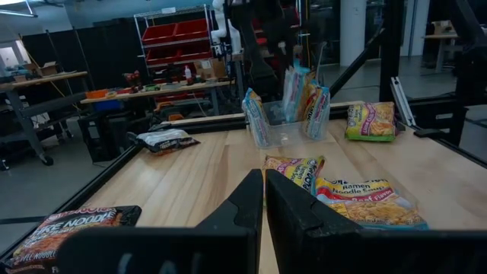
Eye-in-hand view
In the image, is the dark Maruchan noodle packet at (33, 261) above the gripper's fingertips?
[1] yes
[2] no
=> [2]
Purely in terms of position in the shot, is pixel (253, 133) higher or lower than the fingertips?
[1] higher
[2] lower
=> [1]
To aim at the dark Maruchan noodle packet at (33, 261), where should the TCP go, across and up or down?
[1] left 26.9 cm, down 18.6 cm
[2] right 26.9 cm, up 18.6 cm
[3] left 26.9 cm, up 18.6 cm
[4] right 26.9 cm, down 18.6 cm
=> [1]
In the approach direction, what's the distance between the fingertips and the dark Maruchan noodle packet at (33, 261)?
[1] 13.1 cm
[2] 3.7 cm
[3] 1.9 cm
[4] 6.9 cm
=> [1]
